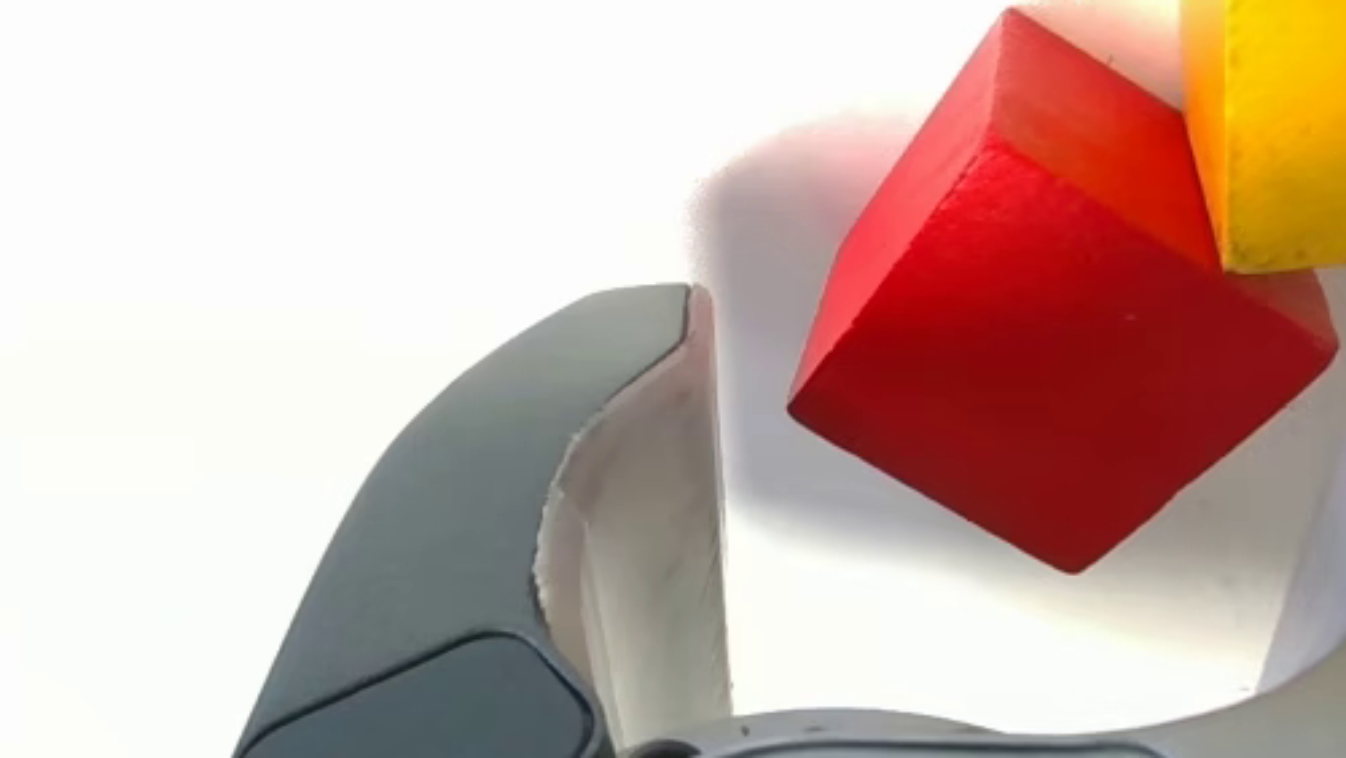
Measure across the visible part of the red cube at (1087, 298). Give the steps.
Actual span: about 4.5 cm
Edges: (945, 504), (1189, 152)
Span in the image = sqrt((1189 - 945)^2 + (504 - 152)^2) = 428 px
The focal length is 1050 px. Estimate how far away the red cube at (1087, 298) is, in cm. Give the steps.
Depth = focal length * actual span / span in the image = 1050 * 4.5 / 428 = 11.0 cm
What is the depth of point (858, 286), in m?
0.12
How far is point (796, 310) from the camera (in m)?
0.16
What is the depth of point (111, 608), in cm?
26.4
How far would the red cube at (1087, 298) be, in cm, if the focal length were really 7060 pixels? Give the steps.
Depth = focal length * actual span / span in the image = 7060 * 4.5 / 428 = 74.2 cm
